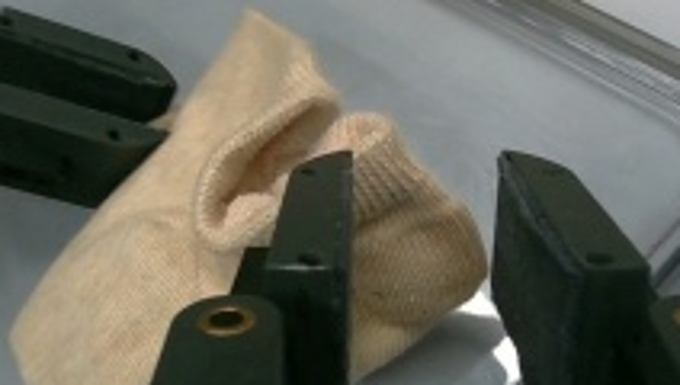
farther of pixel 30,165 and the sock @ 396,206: Pixel 30,165.
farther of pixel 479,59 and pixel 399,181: Pixel 479,59.
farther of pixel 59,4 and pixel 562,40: Pixel 59,4.
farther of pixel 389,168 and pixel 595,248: Pixel 389,168.
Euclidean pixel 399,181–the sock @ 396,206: 0.4 cm.
